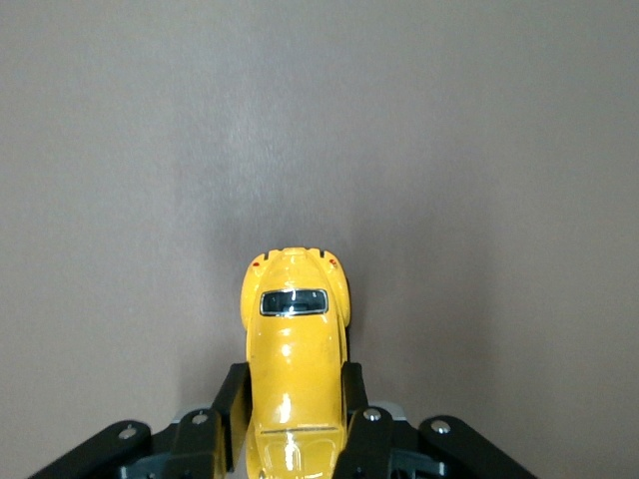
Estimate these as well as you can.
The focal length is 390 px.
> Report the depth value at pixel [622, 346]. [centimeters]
18.9 cm.
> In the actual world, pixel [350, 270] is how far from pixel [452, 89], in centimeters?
10.1 cm.
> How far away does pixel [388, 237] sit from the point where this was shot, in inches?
7.3 in.
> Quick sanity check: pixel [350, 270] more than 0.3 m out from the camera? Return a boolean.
False
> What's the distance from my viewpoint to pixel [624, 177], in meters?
0.189 m.
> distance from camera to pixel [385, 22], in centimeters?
18.6 cm.
